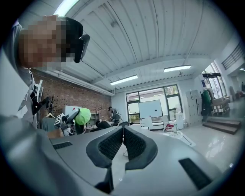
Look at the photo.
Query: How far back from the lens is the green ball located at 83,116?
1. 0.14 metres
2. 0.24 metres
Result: 2.
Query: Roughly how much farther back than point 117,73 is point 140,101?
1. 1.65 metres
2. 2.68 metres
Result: 1.
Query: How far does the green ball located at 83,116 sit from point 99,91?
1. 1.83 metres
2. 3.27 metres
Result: 2.
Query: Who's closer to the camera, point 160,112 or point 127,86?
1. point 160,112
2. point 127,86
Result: 1.
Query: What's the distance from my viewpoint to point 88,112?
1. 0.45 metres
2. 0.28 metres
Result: 2.
